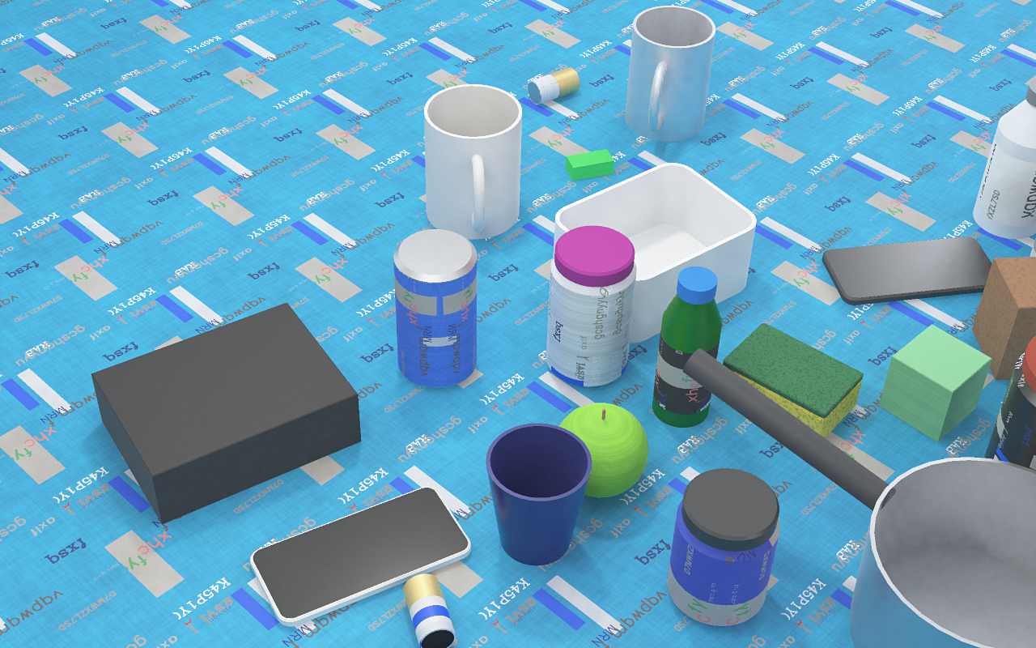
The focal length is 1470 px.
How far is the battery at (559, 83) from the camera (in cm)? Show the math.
Real span ≈ 5.6 cm
Opposite edges: (528, 95), (578, 77)
Span in the image = √((578 - 528)² + (95 - 77)²) = 53 px
Distance = focal length × real span / span in the image = 1470 × 5.6 / 53 = 155.3 cm
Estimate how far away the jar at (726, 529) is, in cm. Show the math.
Real span ≈ 11.2 cm
Opposite edges: (711, 624), (736, 469)
Span in the image = √((736 - 711)² + (624 - 469)²) = 157 px
Distance = focal length × real span / span in the image = 1470 × 11.2 / 157 = 104.9 cm
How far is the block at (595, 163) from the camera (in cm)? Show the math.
Real span ≈ 4.9 cm
Opposite edges: (566, 169), (613, 160)
Span in the image = √((613 - 566)² + (169 - 160)²) = 48 px
Distance = focal length × real span / span in the image = 1470 × 4.9 / 48 = 150.1 cm
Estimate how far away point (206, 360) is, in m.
1.156
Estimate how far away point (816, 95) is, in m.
1.564
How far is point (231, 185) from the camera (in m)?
1.421
